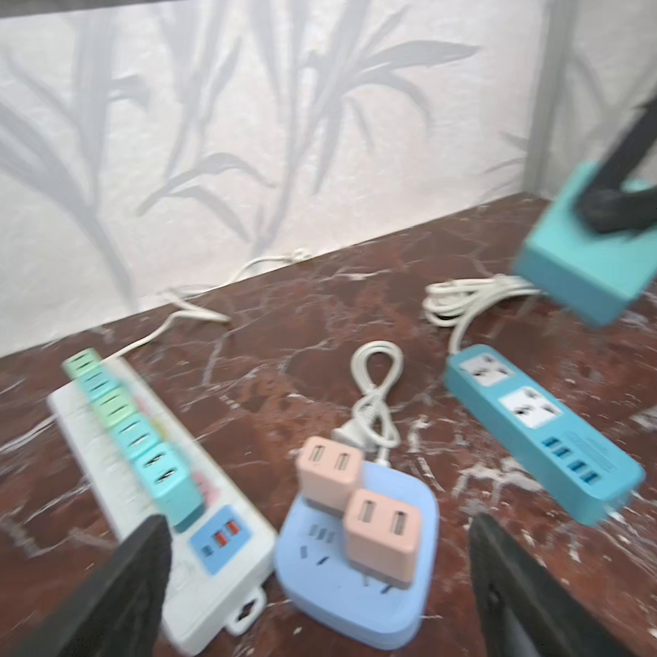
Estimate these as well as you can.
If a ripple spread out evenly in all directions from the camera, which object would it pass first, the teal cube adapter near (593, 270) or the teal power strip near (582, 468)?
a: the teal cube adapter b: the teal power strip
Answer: a: the teal cube adapter
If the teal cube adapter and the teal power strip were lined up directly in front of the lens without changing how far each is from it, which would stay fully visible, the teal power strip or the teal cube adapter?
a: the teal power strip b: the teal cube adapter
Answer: b: the teal cube adapter
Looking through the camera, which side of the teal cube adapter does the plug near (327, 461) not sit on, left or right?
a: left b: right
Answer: b: right
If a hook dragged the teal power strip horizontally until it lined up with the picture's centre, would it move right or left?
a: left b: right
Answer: a: left
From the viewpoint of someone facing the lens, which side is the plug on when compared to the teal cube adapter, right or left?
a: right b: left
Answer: a: right
